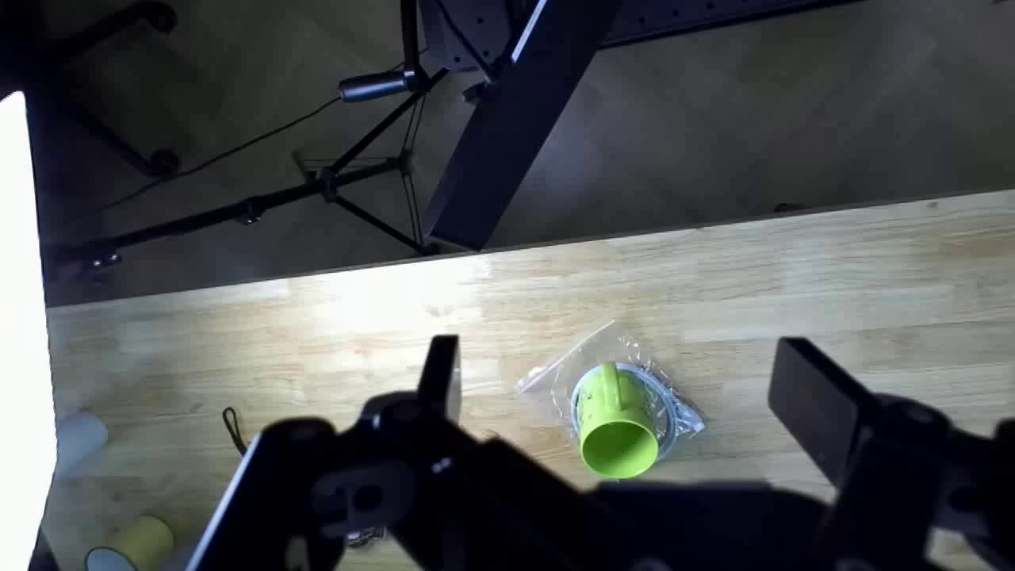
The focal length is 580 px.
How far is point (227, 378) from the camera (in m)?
0.847
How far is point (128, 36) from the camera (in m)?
1.491
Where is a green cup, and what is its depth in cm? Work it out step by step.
Pixel: (618, 441)
Endpoints: (579, 429), (646, 413)
Apparent span = √((646 − 579)² + (429 − 413)²) = 69 px
Real span ≈ 7.6 cm
Distance from the camera = focal length × real span / apparent span = 580 × 7.6 / 69 = 63.9 cm
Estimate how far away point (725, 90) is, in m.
1.255
